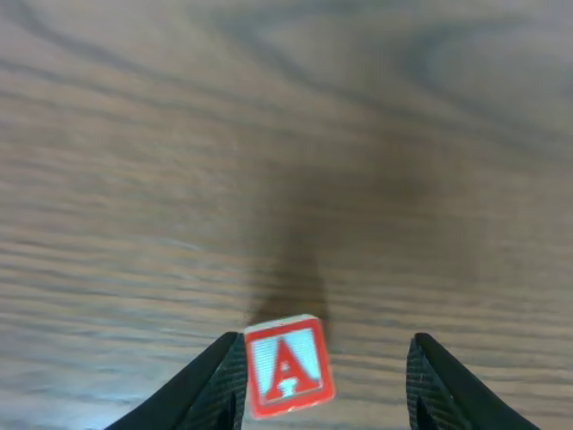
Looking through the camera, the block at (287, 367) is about 134 millimetres away.
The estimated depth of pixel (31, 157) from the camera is 175 millimetres.
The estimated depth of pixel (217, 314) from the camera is 168 millimetres.
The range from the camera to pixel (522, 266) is 180 millimetres.
